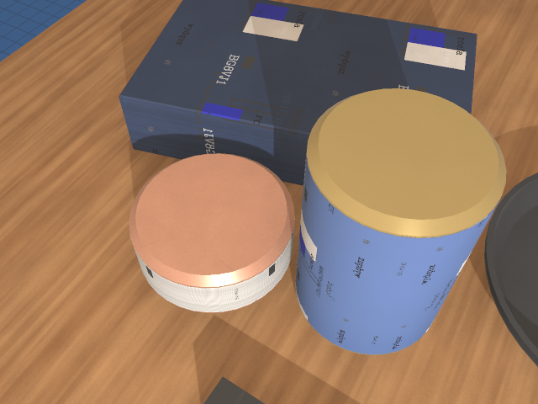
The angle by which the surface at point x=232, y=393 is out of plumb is 90°.
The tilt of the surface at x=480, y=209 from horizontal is 45°.
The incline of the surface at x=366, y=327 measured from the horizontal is 90°.
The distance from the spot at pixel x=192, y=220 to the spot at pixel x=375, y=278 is 10.5 cm.
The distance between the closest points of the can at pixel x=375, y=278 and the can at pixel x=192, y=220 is 0.5 cm.
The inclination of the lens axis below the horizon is 52°.
